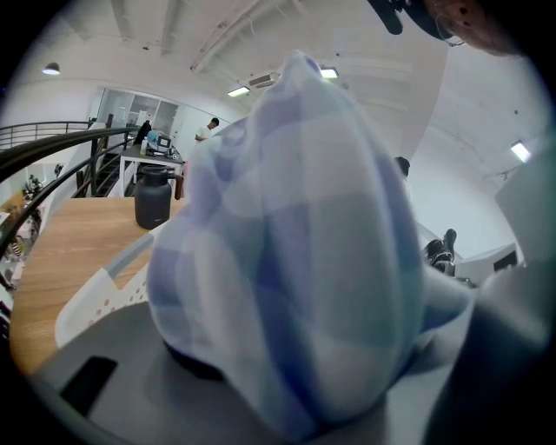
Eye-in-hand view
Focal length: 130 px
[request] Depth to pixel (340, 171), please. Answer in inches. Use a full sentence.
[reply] Along the camera's viewing axis, pixel (340, 171) is 2.5 inches out.
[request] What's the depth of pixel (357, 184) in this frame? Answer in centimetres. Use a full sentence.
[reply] Looking through the camera, pixel (357, 184) is about 6.4 centimetres away.
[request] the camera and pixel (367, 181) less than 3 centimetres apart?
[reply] nope
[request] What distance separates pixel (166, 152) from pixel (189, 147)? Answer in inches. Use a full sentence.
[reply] A string stretched from pixel (166, 152) to pixel (189, 147) would measure 136.5 inches.
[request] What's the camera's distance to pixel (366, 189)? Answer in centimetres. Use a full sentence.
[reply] Pixel (366, 189) appears at a camera distance of 6.5 centimetres.
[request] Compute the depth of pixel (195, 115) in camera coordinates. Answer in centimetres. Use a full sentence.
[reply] The range from the camera to pixel (195, 115) is 338.7 centimetres.
